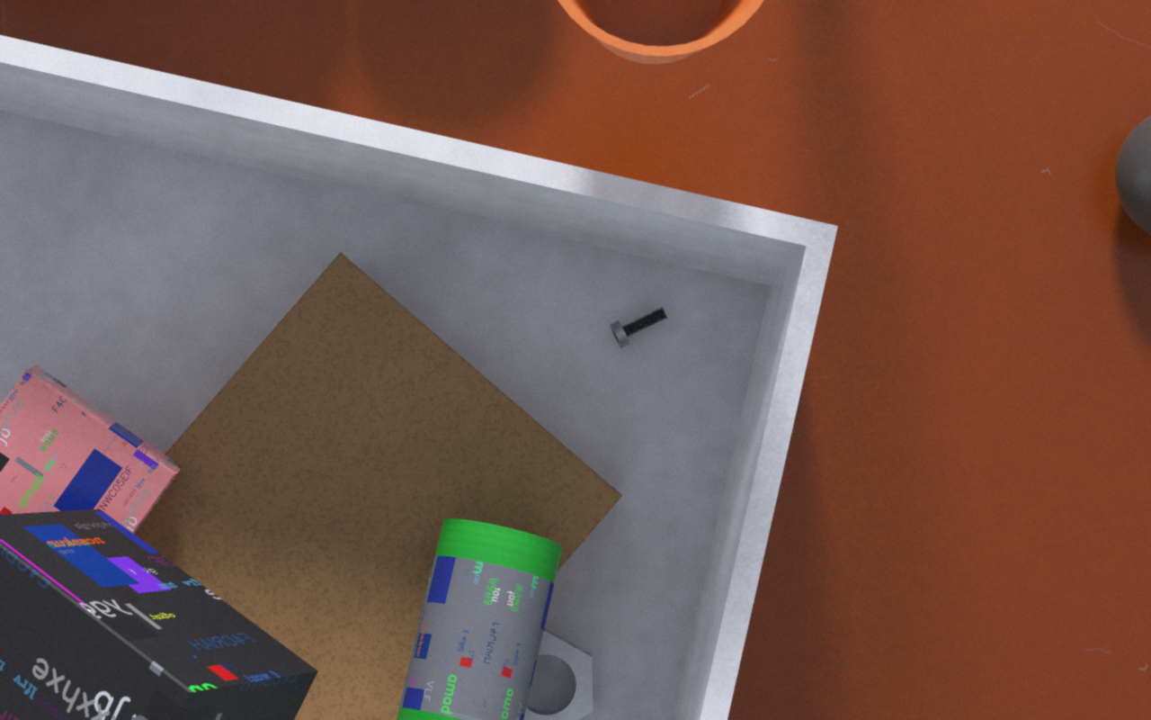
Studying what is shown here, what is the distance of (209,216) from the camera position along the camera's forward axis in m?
1.066

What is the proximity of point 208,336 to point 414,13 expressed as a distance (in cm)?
16.4

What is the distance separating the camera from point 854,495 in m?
1.062

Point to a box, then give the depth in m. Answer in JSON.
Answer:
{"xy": [356, 486], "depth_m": 1.016}

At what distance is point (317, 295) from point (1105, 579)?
0.353 metres

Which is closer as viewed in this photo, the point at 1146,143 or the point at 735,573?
the point at 735,573

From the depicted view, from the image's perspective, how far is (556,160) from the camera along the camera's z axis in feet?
3.513

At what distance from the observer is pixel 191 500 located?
1.015 meters

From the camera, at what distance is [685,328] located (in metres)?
1.064

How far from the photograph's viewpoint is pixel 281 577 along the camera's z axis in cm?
101.4

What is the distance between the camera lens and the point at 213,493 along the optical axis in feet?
3.332

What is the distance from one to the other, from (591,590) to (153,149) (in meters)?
0.265

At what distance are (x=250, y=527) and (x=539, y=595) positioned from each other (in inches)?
5.02

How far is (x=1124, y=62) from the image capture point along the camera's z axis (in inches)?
42.24

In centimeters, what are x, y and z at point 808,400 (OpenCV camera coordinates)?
(9.9, 1.7, 106.5)

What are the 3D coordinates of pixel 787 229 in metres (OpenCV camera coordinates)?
(0.076, -0.047, 0.898)

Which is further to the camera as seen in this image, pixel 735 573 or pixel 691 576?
pixel 691 576
